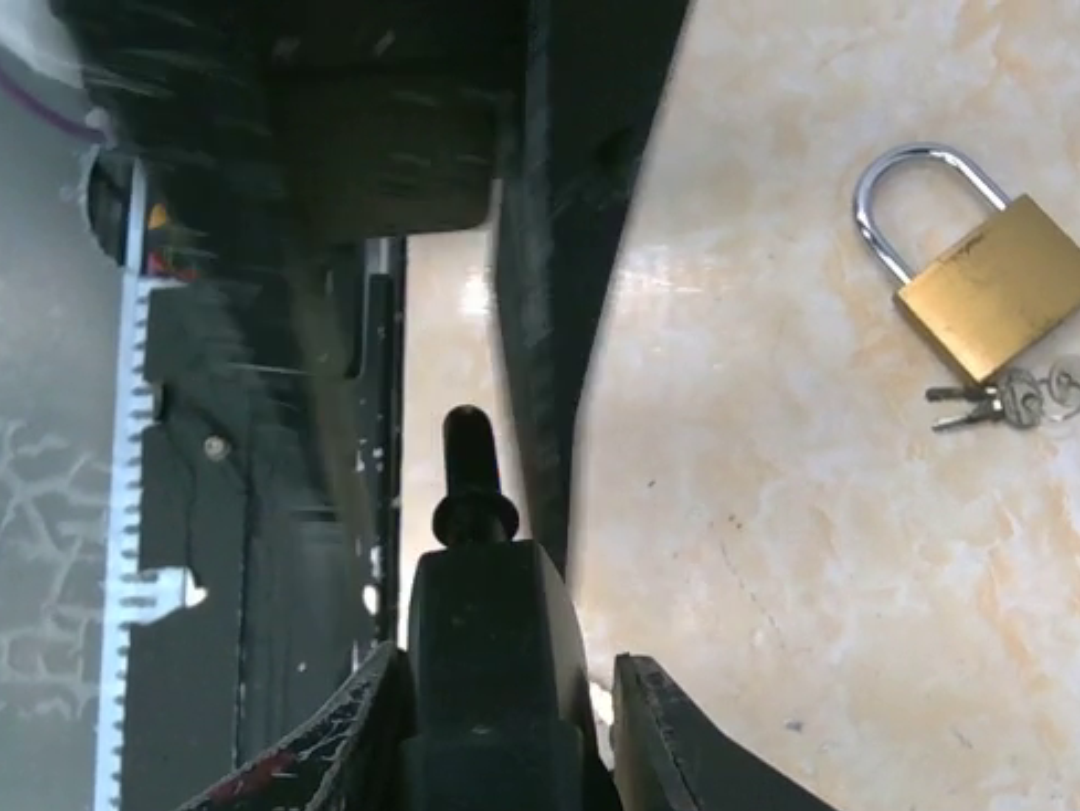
(1) Would you mind estimating how wide the padlock is (m)? Round it. Number only.
Solution: 0.06
(2) The padlock, length end to end (m)? Round it. Number only.
Solution: 0.10
(3) Depth of the padlock from the viewer (m)? Round it. Number only.
Solution: 0.37
